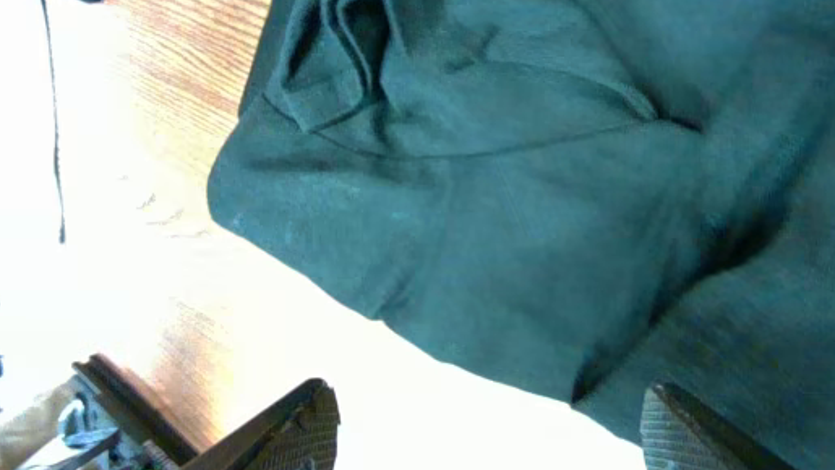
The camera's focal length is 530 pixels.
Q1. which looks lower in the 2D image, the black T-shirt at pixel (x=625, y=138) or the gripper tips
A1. the gripper tips

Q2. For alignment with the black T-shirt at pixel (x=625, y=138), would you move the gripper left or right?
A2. right

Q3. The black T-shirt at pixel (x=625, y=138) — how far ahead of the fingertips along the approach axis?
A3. 3.3 inches

